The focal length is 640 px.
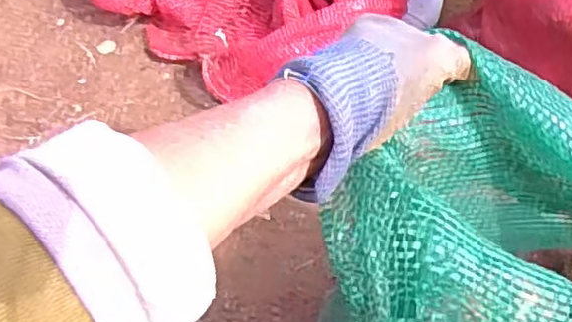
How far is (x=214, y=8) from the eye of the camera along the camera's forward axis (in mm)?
936

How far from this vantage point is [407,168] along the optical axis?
39.2 cm

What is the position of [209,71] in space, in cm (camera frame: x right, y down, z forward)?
(-9.4, -11.8, 84.6)

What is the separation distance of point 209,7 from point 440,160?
2.001 feet

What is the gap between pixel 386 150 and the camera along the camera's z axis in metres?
0.379

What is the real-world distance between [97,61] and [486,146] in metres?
0.706

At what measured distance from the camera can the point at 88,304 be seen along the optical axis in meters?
0.233

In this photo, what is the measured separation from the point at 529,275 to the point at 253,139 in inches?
6.15

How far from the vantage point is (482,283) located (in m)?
0.317

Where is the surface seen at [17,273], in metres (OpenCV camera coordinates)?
(-0.085, 0.036, 0.221)

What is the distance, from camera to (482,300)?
318 mm

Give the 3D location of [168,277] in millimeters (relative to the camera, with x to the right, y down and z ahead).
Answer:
(-42, 43, 251)

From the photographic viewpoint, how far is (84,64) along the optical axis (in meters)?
0.970

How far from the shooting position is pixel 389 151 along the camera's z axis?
380 mm

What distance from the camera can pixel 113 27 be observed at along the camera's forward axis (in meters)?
1.003
